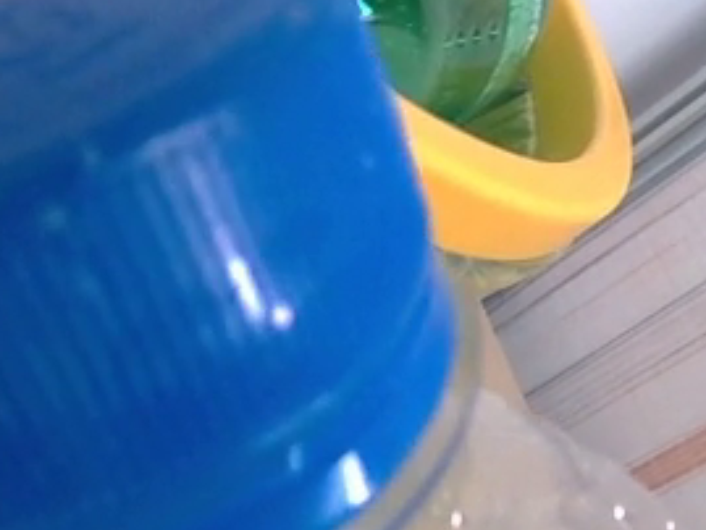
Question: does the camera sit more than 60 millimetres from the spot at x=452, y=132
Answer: yes

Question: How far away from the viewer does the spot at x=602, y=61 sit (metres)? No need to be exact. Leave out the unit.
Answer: 0.27

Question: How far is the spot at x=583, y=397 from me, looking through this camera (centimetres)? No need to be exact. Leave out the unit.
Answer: 90

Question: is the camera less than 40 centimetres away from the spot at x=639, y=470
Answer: no

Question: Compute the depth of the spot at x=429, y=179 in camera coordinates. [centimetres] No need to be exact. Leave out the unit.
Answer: 15

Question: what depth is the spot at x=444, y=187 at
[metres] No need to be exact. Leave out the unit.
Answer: 0.15

